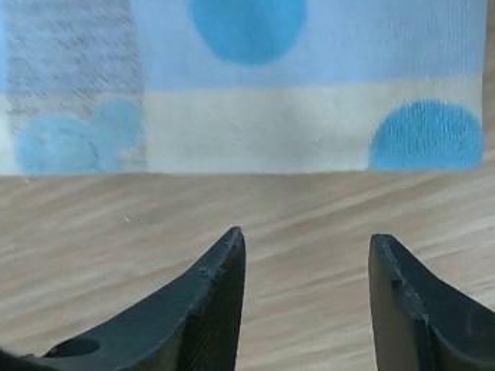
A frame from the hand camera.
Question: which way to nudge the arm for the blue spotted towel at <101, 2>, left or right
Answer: left

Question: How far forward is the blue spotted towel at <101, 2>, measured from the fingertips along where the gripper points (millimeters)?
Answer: 116 millimeters

